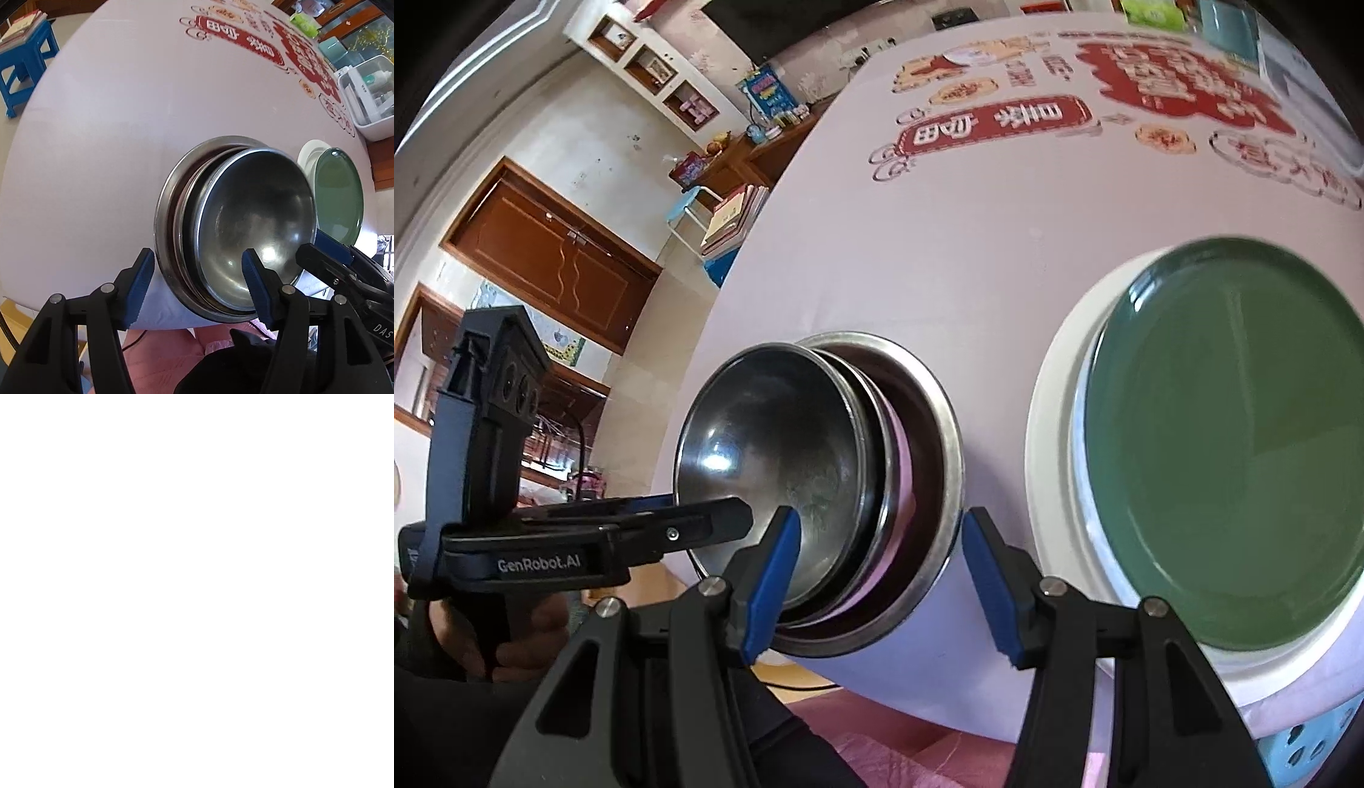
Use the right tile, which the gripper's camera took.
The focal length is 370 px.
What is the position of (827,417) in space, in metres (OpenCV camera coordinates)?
(-0.022, 0.000, 0.155)

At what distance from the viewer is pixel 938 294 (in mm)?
226

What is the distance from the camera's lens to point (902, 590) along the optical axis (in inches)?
4.89

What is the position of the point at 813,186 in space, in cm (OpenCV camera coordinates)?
(-7.9, -26.9, 36.9)

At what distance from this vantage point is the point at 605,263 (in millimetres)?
2412

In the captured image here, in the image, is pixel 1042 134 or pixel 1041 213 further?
pixel 1042 134

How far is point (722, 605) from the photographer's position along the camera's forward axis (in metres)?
0.072

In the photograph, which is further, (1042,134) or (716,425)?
(1042,134)

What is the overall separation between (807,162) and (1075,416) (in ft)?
1.582

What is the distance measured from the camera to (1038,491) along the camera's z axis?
0.138 metres

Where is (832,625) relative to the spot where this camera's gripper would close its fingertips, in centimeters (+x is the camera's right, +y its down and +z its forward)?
(-2.1, 4.6, 0.1)

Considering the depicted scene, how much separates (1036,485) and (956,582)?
0.204ft

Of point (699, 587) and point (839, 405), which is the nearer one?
point (699, 587)

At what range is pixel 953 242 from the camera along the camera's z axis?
23.6 cm

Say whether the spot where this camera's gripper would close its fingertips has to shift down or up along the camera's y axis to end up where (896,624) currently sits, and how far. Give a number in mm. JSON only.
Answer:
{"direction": "down", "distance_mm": 38}

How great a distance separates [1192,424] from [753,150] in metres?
2.616

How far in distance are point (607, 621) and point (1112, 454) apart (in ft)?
0.539

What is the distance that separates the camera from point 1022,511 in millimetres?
160

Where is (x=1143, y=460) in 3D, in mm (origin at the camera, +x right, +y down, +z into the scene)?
(98, 16, 114)

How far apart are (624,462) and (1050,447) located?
2.451m

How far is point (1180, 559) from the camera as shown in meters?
0.093

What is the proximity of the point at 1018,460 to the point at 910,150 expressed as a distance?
33.0 cm

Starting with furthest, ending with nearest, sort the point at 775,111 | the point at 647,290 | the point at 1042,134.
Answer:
the point at 647,290, the point at 775,111, the point at 1042,134

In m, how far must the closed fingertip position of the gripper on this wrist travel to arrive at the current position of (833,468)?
0.036

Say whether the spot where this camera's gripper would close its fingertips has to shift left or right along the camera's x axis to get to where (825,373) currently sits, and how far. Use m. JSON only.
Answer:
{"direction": "left", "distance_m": 0.022}

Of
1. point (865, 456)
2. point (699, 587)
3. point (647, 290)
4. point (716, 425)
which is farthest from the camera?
point (647, 290)

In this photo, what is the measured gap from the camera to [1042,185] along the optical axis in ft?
0.715
